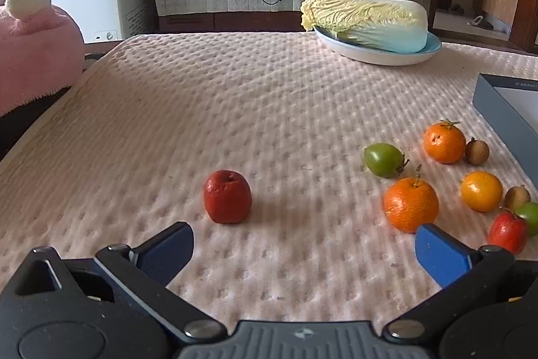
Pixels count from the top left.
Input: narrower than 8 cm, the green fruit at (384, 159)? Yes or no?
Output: yes
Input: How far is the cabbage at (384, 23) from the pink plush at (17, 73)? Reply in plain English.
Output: It comes to 47.6 cm.
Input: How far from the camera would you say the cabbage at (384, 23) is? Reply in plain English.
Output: Its depth is about 47.0 cm.
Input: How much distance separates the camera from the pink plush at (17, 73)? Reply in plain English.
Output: Looks like 26.2 cm.
